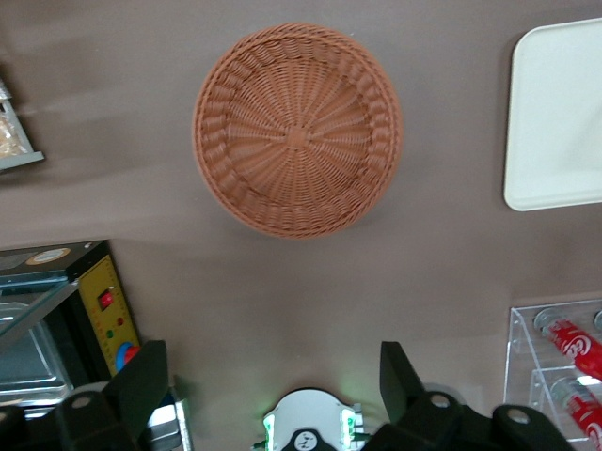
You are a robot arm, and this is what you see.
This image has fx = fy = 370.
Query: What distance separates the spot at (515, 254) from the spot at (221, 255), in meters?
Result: Roughly 0.506 m in a straight line.
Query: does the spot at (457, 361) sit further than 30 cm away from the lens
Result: Yes
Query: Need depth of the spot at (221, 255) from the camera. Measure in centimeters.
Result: Depth: 63.3 cm.
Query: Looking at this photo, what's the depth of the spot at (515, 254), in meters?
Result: Around 0.622 m.
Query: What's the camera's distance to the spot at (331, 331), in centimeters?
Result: The depth is 68.3 cm.
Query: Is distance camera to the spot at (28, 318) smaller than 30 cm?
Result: No
